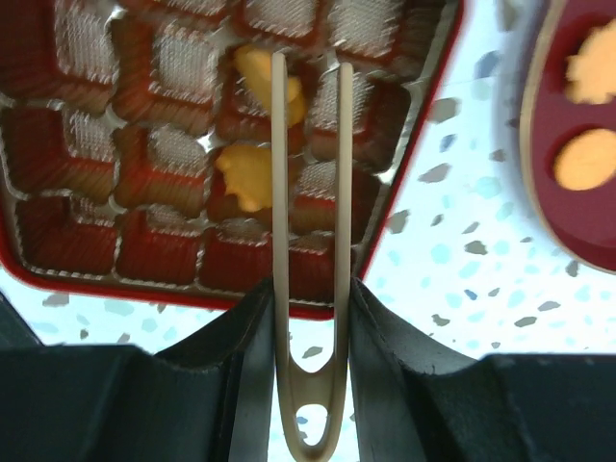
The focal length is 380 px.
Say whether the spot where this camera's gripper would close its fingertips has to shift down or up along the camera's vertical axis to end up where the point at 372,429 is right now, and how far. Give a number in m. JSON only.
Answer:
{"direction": "down", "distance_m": 0.022}

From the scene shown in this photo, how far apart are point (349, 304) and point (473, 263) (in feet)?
0.65

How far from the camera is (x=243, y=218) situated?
7.94 inches

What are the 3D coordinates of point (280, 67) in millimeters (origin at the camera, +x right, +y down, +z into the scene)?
(-11, -51, 115)

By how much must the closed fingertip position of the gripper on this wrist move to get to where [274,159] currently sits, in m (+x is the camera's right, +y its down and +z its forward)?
(-0.011, -0.042, -0.031)

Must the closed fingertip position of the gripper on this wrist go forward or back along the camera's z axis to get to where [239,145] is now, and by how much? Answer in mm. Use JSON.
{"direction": "forward", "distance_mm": 31}

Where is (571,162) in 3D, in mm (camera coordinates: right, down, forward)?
(163, -48, 239)

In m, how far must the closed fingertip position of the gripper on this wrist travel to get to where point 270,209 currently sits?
0.07

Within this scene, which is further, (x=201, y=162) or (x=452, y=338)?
(x=452, y=338)

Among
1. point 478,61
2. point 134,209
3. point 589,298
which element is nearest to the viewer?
point 134,209

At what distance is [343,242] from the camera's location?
0.13 m

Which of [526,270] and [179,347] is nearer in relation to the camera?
[179,347]

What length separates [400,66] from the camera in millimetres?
169

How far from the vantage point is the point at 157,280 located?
0.683 ft

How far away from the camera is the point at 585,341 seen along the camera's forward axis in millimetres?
356

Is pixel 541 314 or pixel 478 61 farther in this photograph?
pixel 541 314

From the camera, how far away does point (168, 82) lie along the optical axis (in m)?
0.19

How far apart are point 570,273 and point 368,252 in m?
0.21

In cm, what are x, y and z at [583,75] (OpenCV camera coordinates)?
(14.6, -8.8, 20.4)

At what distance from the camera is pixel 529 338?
1.130 ft

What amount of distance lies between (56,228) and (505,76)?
0.898 ft

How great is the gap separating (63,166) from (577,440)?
238 millimetres

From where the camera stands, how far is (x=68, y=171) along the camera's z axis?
200mm

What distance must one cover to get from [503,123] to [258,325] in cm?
21.1

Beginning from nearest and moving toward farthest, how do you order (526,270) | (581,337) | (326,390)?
(326,390) → (526,270) → (581,337)

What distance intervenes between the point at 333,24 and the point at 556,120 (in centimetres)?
15.0

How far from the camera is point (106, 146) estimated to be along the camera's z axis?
207mm
